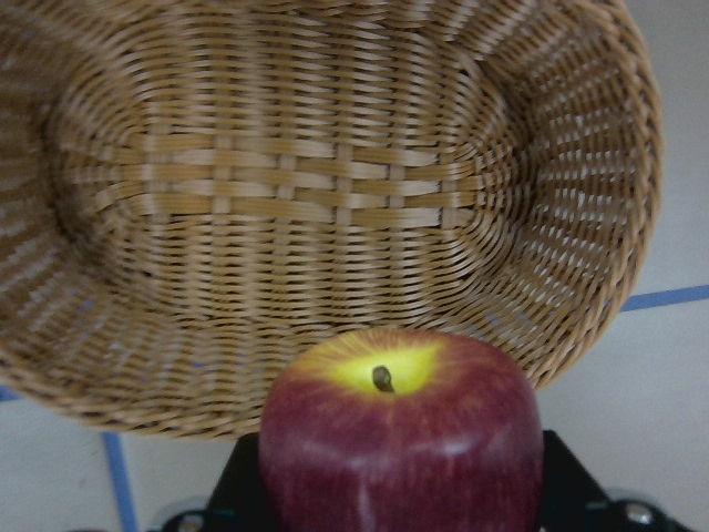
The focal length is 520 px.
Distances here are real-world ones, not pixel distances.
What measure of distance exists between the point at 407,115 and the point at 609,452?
0.277 metres

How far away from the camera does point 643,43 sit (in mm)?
239

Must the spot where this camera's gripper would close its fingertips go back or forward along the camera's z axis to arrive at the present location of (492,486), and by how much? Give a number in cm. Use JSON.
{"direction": "back", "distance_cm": 4.1}

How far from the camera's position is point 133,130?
26.7 centimetres

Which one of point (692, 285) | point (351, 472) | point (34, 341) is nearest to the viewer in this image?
point (351, 472)

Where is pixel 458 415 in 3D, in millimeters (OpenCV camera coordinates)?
(25, 36, 126)

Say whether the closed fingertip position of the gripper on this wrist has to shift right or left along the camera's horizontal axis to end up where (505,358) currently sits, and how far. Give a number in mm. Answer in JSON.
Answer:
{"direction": "right", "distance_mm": 32}

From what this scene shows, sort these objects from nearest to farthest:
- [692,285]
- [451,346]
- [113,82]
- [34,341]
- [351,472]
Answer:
[351,472] → [451,346] → [34,341] → [113,82] → [692,285]

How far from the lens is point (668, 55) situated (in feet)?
1.046

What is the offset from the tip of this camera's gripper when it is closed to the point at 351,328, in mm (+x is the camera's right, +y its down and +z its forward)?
(-15, -21, 145)

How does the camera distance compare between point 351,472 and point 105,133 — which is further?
point 105,133

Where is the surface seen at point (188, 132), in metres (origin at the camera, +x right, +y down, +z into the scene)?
(-0.088, -0.070, 0.271)

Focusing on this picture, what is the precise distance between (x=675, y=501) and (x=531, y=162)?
11.37 inches

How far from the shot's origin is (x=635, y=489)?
0.379 m

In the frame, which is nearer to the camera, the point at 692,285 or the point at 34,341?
the point at 34,341

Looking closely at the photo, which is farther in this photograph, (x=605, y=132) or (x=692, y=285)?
(x=692, y=285)

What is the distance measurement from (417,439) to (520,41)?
8.95 inches

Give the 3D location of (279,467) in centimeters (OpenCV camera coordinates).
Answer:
(-1.9, 5.0, 12.7)

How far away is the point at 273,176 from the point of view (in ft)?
0.920

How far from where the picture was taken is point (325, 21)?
27.1cm

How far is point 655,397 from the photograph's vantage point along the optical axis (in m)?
0.365

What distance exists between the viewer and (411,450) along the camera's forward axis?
0.118 meters

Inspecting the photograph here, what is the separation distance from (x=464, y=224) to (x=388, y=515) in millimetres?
217

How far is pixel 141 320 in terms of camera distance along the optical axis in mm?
279

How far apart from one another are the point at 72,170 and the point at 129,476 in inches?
7.27

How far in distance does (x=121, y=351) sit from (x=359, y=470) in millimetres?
189

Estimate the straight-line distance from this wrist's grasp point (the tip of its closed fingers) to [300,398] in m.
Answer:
0.042
